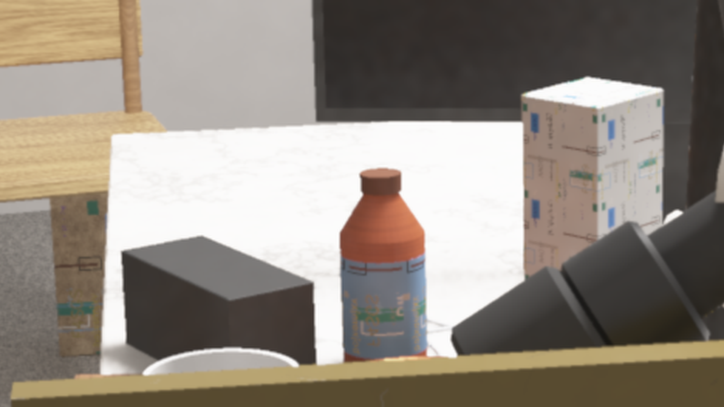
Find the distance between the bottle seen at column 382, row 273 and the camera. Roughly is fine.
158 centimeters
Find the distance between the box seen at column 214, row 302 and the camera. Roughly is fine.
156 centimeters
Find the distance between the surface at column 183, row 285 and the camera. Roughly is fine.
160 centimeters
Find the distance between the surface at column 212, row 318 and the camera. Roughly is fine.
157 centimeters
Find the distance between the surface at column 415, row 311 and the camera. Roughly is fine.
159 centimeters
